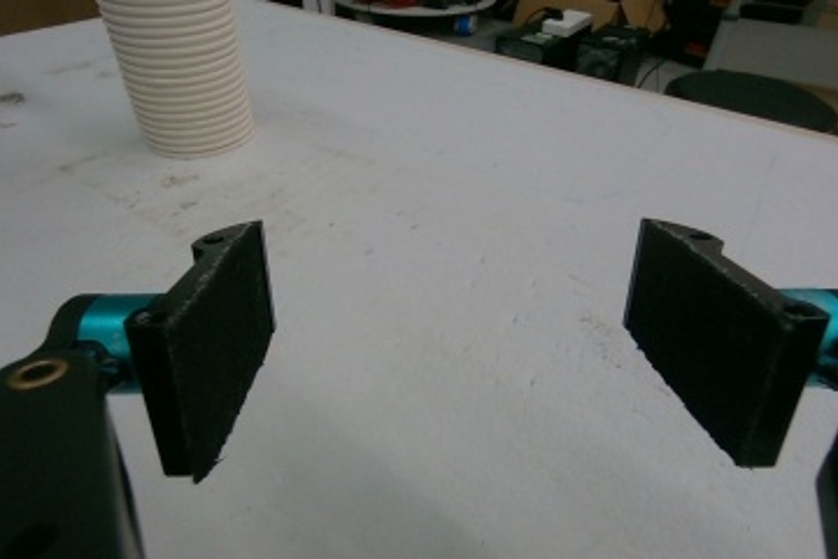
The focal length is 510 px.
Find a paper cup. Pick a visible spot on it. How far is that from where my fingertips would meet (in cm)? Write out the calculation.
Where the fingertips would meet: at (449, 308), depth ≈ 11.2 cm
Paper cup: at (175, 36), depth ≈ 27.9 cm
Forward = object depth − fingertip depth = 27.9 − 11.2 = 16.7 cm
Right of the fingertips ≈ -13.8 cm
Down from the fingertips ≈ -14.1 cm
Distance = √(forward² + right² + down²) = √(16.7² + (-13.8)² + (-14.1)²) = 25.8 cm
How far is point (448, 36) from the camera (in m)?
2.810
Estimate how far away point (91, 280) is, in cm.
23.1
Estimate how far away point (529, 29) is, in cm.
158.2
